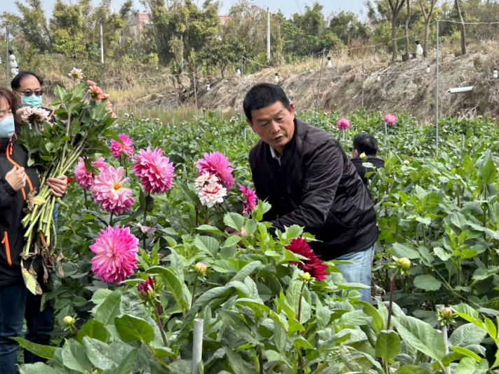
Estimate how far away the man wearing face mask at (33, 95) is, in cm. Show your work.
Opposite edges: (19, 72), (50, 114)
Physical size ≈ 32.5 cm
Size in the image = √((50 - 19)² + (114 - 72)²) = 52 px
Focal length ≈ 540 px
Distance from the camera = focal length × physical size / size in the image = 540 × 32.5 / 52 = 337.5 cm
